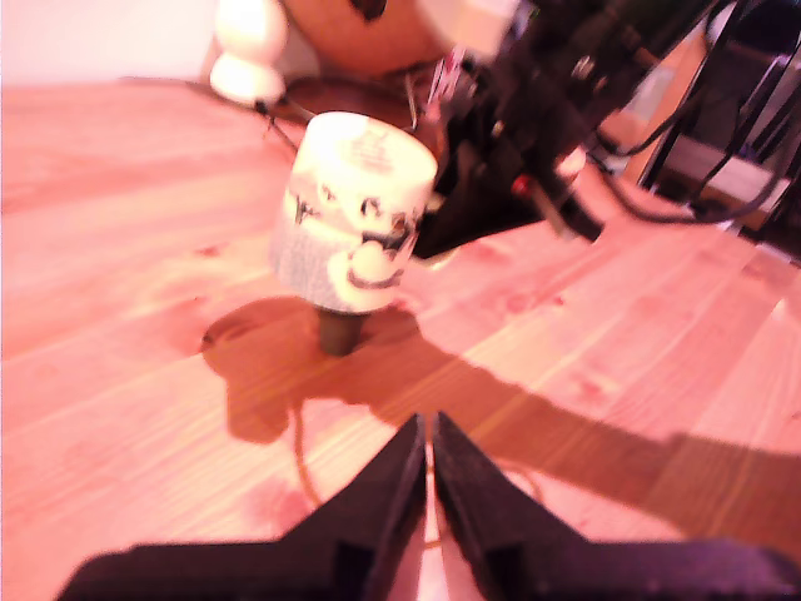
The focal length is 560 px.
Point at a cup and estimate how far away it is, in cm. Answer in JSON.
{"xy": [359, 187], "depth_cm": 27.4}
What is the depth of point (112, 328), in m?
0.337
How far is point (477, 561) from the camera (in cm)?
7.9
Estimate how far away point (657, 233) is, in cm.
65.4
